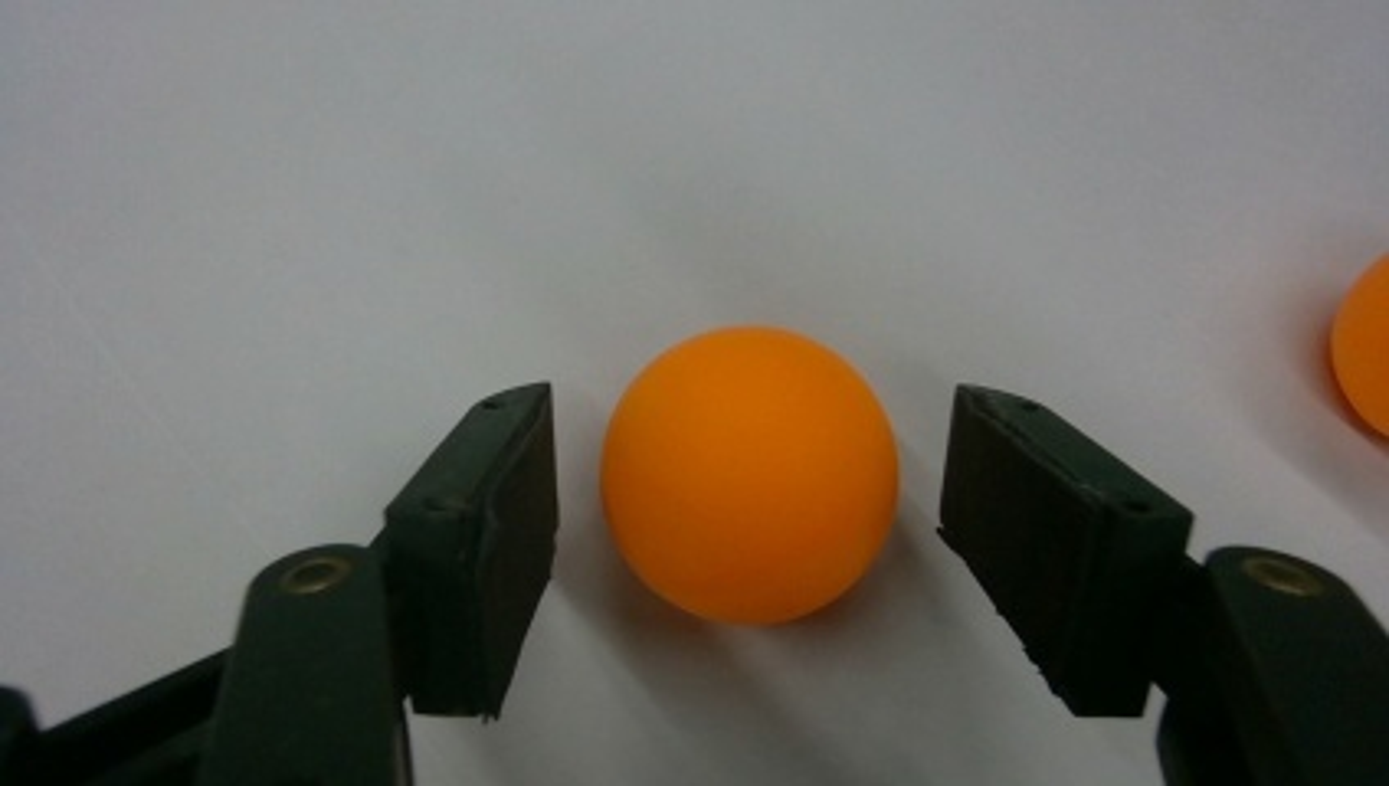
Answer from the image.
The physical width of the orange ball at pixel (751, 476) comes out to 38 mm.
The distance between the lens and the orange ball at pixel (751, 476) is 83 mm.
